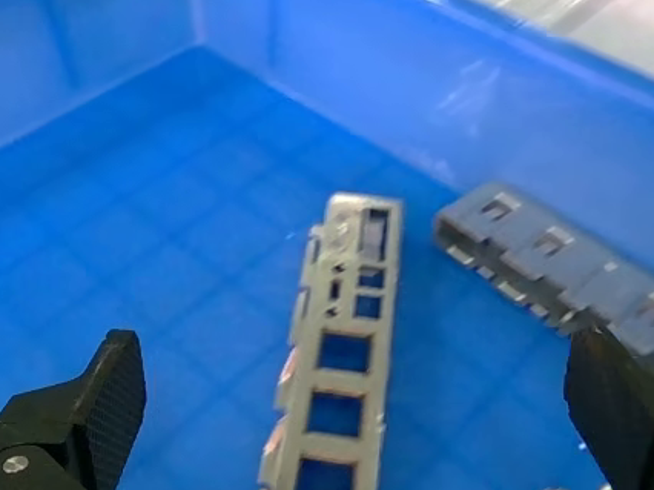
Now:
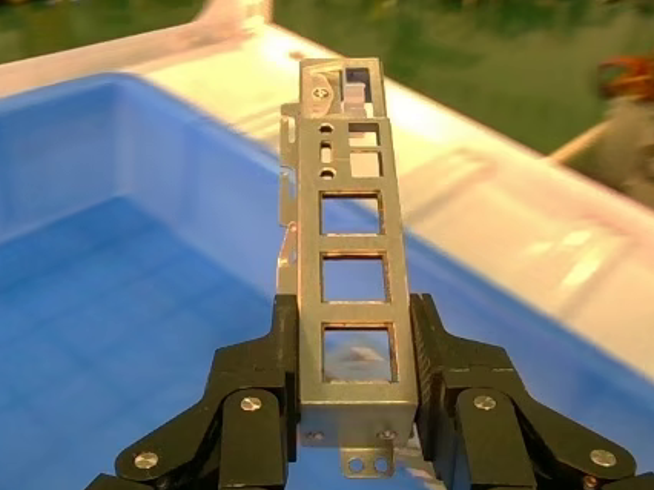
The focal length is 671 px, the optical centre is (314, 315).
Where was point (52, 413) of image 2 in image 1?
[142, 296]
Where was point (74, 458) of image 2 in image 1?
[170, 344]
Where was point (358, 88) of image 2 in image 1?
out of view
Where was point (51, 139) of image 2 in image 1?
out of view
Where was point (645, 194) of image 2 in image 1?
out of view
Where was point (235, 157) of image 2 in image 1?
out of view
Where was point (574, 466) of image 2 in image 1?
on the gripper
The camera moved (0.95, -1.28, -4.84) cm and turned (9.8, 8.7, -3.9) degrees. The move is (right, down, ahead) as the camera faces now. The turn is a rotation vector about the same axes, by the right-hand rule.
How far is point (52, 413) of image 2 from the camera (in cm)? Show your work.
Match in image 1: (142, 296)
Lens distortion: small
Corrected for the turn = (142, 296) rotated by (-9.8, -8.7, 3.9) degrees = (24, 398)
Disparity in x = 24 - 52 = -28 px
Pixels from centre = 24 - 314 = -290 px
Depth = (focal length × move right - pixels from centre × move ahead) / disparity = (671 × 0.95 - (-290) × (-4.84)) / (-28) = (637.45 - 1403.6) / (-28) = -766.15 / (-28) = 27.4 cm
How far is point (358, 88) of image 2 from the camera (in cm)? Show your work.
Match in image 1: out of view, so can't triangulate
Depth ≈ 21.2 cm
